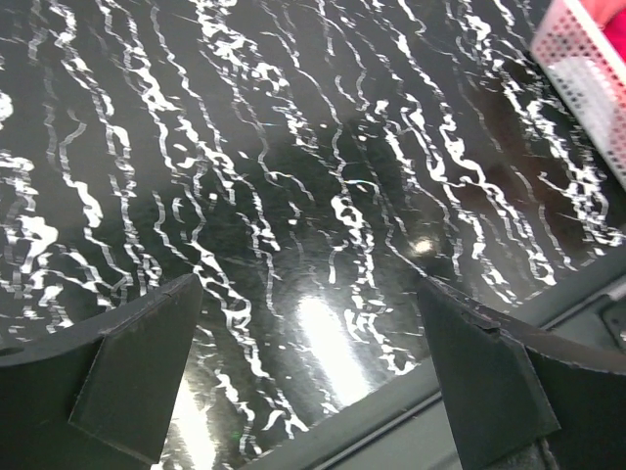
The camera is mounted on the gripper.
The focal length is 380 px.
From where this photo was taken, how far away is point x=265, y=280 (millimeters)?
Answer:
399 millimeters
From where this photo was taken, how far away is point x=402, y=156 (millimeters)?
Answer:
460 millimeters
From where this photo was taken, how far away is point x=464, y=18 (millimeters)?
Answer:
531 millimeters
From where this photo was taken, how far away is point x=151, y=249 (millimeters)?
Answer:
389 millimeters
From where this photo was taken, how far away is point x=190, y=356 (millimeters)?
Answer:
370 millimeters
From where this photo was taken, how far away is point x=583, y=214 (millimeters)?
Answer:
481 millimeters
